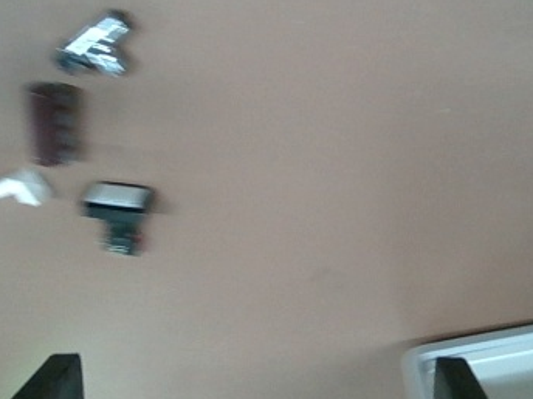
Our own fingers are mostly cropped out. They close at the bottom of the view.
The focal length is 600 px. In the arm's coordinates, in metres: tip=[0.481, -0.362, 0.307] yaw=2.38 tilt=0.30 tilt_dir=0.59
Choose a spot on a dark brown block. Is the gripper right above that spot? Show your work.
Dark brown block: pixel (56, 121)
Spot straight below the gripper: (310, 90)
Offset right in the picture: about -0.191 m
Offset up in the picture: about -0.018 m
Picture right, in the arm's axes = (cos(yaw), sin(yaw)) = (cos(2.38), sin(2.38)) = (-0.724, 0.690)
Picture up, in the arm's axes = (-sin(yaw), cos(yaw)) = (-0.690, -0.724)
Move = offset right * picture right + offset up * picture up = -0.191 * (-0.724, 0.690) + (-0.018) * (-0.690, -0.724) = (0.151, -0.119) m
Goal = tip + move = (0.481, -0.362) + (0.151, -0.119) = (0.632, -0.481) m
Distance to move = sqrt(0.151^2 + (-0.119)^2) = 0.192 m
Lined up (within 0.02 m)? 0.192 >= 0.02, so no
